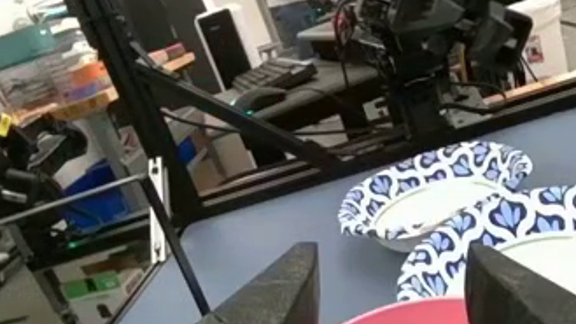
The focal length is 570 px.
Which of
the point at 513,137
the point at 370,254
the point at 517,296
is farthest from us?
the point at 513,137

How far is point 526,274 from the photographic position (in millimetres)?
85

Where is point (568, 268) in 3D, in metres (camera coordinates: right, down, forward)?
(0.204, 0.077, 0.388)

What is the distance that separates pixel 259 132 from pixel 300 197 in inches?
4.60

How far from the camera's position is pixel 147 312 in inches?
23.45

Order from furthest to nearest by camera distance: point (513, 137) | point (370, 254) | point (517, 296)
1. point (513, 137)
2. point (370, 254)
3. point (517, 296)

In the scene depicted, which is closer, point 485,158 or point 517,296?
point 517,296

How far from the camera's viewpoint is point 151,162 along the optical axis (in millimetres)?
813

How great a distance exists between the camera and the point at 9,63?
264.8 cm

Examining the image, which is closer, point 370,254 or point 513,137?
point 370,254

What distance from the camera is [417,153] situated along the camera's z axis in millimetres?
779

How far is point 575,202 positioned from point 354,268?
21.1cm

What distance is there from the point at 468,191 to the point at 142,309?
1.204 ft

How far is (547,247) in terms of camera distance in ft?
1.36

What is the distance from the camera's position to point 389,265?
0.51 meters

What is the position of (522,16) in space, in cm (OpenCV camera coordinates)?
(25.1, -15.6, 58.0)

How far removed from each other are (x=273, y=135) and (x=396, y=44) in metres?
0.23

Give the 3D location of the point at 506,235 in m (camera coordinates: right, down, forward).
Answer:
(0.176, 0.059, 0.436)

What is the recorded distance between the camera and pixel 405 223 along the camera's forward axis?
1.831 feet

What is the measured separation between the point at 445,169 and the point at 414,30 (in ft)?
0.54

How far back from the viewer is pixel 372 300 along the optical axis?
465 millimetres

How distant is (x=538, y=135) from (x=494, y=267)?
628 mm
